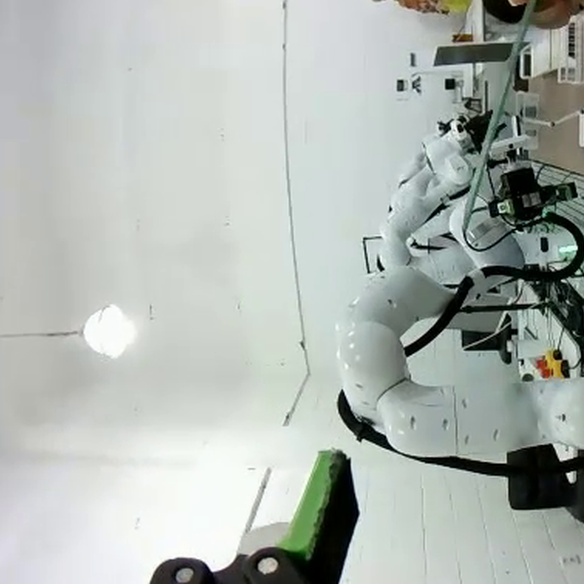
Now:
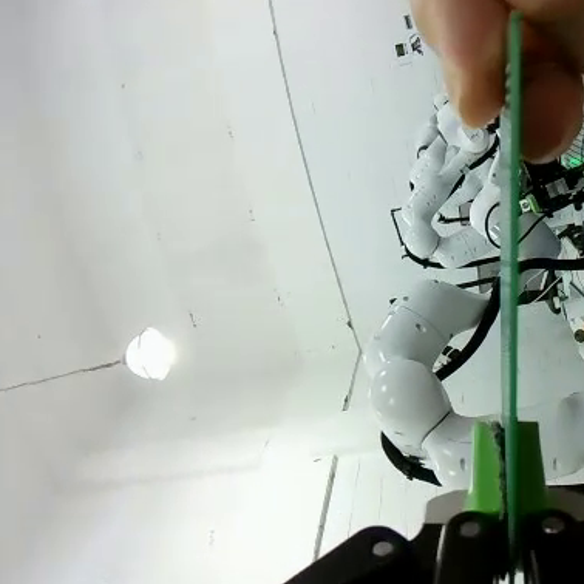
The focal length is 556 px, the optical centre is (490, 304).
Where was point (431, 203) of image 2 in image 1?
[409, 223]
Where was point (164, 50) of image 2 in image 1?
[176, 41]
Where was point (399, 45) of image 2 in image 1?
[400, 81]
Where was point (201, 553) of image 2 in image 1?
[124, 538]
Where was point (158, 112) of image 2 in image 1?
[157, 100]
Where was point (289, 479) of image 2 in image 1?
[221, 482]
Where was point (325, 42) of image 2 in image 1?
[329, 65]
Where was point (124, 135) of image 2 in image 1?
[121, 116]
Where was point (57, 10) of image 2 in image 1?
out of view
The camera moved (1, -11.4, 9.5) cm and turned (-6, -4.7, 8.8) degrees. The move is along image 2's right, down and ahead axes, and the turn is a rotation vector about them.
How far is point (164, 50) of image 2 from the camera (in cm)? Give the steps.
Same point in image 1: (176, 41)
Lens distortion: too large to triangulate
Estimated depth ≈ 402.3 cm
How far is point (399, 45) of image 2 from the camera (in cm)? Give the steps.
Same point in image 1: (400, 81)
Lens distortion: too large to triangulate
Estimated depth ≈ 434.8 cm
